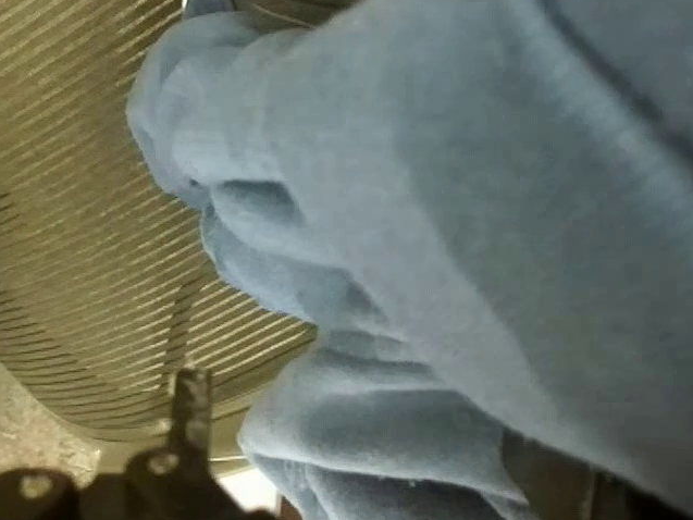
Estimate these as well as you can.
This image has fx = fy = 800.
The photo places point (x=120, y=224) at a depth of 669 mm.
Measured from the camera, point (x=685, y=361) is 98 mm away.
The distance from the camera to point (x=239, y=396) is 708 mm.
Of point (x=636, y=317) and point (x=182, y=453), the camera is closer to point (x=636, y=317).
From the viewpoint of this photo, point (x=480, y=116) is 108 mm away.
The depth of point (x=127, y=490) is 117 mm.
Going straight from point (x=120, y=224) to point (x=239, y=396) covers 187 mm.
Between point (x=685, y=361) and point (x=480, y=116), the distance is 38 mm.
